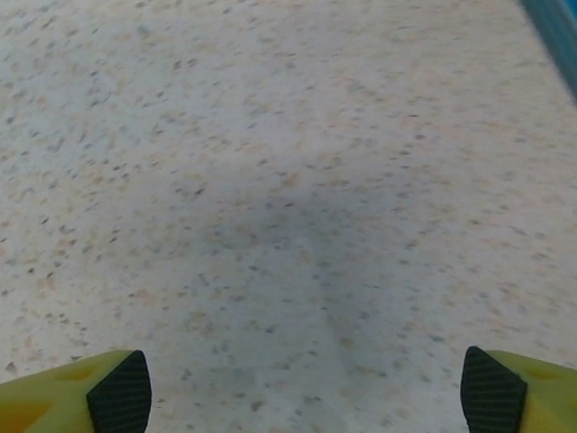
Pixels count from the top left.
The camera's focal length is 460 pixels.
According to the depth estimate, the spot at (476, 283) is nineteen centimetres from the camera.
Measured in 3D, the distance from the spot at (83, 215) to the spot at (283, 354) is nine centimetres.
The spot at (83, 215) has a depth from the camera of eighteen centimetres.
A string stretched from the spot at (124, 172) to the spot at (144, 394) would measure eleven centimetres.
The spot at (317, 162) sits twenty centimetres from the camera.
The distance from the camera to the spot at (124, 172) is nineteen centimetres.
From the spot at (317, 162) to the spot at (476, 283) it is eight centimetres.
